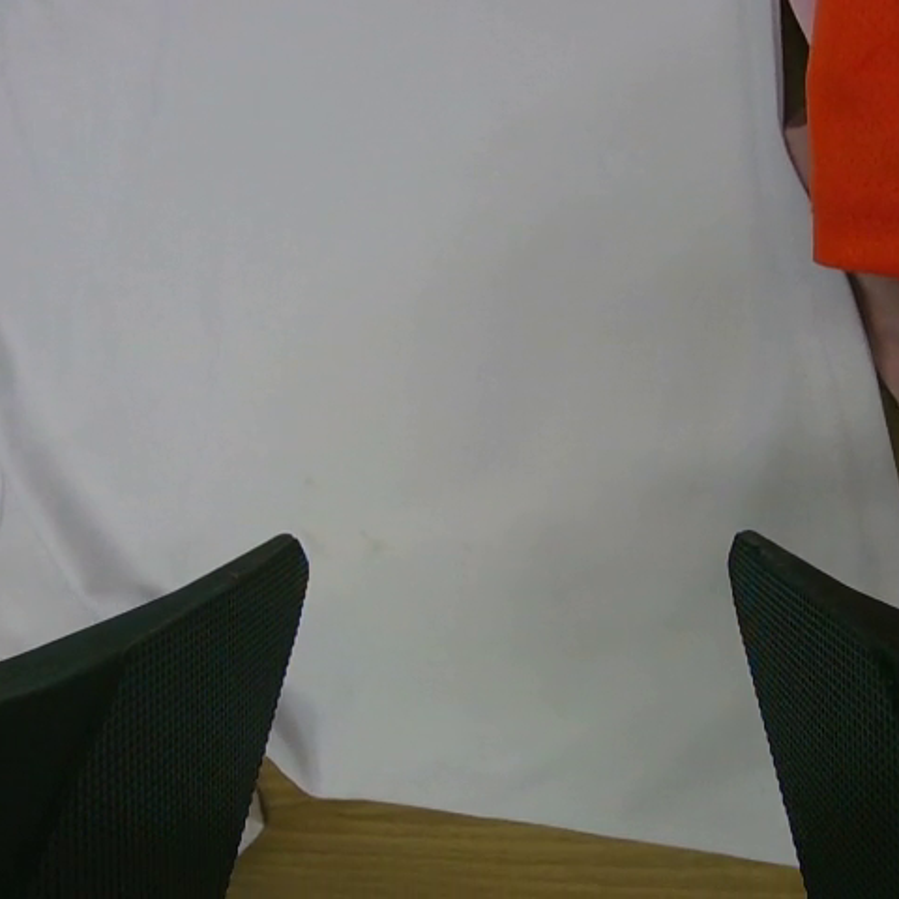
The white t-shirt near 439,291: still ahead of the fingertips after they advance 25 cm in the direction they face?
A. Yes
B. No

B

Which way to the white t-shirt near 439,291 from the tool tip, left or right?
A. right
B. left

B

